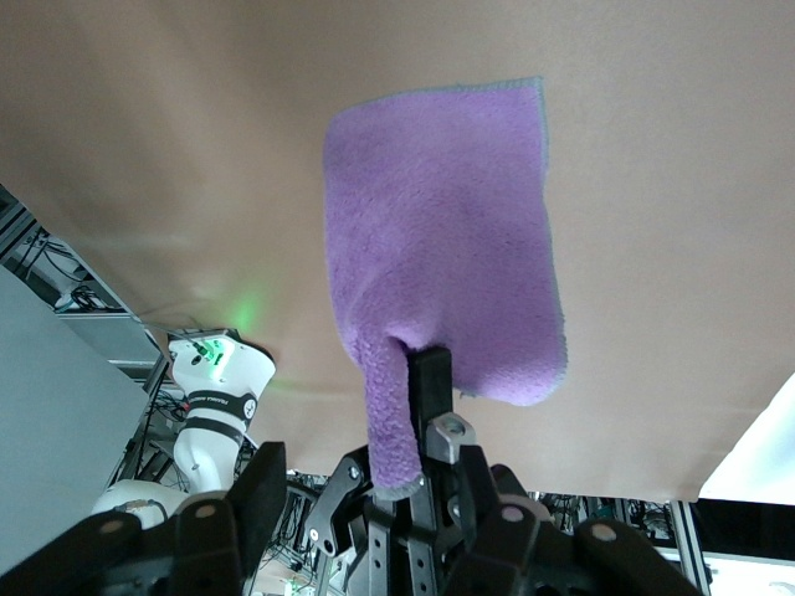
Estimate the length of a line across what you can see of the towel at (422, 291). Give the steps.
Physical size ≈ 6.9 cm
Edge pixels: (331, 300), (554, 280)
Size in the image = √((554 − 331)² + (300 − 280)²) = 224 px
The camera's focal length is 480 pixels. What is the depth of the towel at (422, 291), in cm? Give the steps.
Distance from the camera = focal length × physical size / size in the image = 480 × 6.9 / 224 = 14.8 cm
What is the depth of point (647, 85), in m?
0.466
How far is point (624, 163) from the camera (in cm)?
53.5
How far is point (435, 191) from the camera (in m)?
0.137
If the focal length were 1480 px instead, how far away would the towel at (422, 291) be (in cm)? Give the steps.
Distance from the camera = focal length × physical size / size in the image = 1480 × 6.9 / 224 = 45.6 cm
